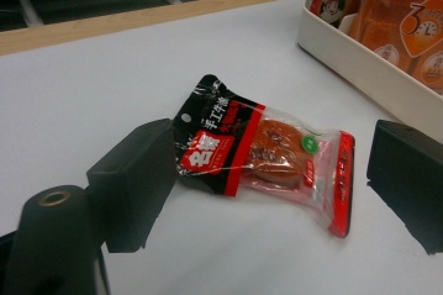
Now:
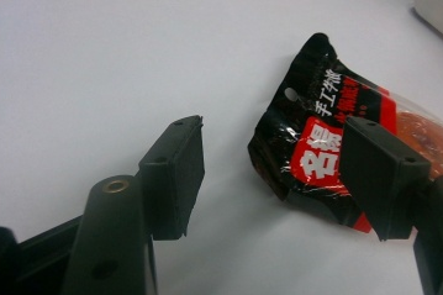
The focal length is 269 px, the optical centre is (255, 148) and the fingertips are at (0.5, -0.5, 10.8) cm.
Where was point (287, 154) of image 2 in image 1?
[180, 155]
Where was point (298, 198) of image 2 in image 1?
[187, 180]
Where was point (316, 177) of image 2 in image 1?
[198, 166]
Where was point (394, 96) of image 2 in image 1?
[268, 109]
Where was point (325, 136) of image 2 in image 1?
[209, 141]
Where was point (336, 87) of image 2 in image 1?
[224, 108]
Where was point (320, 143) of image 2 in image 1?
[205, 146]
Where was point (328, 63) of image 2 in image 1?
[220, 93]
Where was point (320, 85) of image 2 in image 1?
[210, 109]
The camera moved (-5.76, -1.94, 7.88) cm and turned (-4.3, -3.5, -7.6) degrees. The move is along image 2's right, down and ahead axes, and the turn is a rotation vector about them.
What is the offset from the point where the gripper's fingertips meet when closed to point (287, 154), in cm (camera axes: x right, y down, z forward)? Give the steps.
Same point in image 1: (180, 155)
Lens distortion: small
With the camera's turn undone = (180, 155) rotated by (4.3, 3.5, 7.6) degrees = (198, 126)
Disparity in x = 198 - 287 = -89 px
Pixels from centre = 198 - 255 = -57 px
Depth = (focal length · move right - pixels from centre · move ahead) / disparity = (269 · (-5.76) - (-57) · 7.88) / (-89) = (-1549.44 - (-449.16)) / (-89) = -1100.28 / (-89) = 12.4 cm
Right of the camera = (x - centre x) · depth / focal length = (287 - 255) · 12.4 / 269 = 1.5 cm
Down from the camera = (y - centre y) · depth / focal length = (154 - 148) · 12.4 / 269 = 0.3 cm
Offset = (right, down, depth) - fingertips = (1.5, 0.3, 12.4) - (0.5, -0.5, 10.8) = (1.0, 0.8, 1.6) cm
If I closed now, would that point be between the fingertips? maybe
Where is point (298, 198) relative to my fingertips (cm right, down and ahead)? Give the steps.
Same point in image 1: (187, 180)
Lens distortion: small
With the camera's turn undone = (187, 180) rotated by (4.3, 3.5, 7.6) degrees = (202, 151)
Disparity in x = 202 - 298 = -96 px
Pixels from centre = 202 - 255 = -53 px
Depth = (focal length · move right - pixels from centre · move ahead) / disparity = (269 · (-5.76) - (-53) · 7.88) / (-96) = (-1549.44 - (-417.64)) / (-96) = -1131.8 / (-96) = 11.8 cm
Right of the camera = (x - centre x) · depth / focal length = (298 - 255) · 11.8 / 269 = 1.9 cm
Down from the camera = (y - centre y) · depth / focal length = (198 - 148) · 11.8 / 269 = 2.2 cm
Offset = (right, down, depth) - fingertips = (1.9, 2.2, 11.8) - (0.5, -0.5, 10.8) = (1.4, 2.7, 1.0) cm
If I closed now, would that point be between the fingertips? no
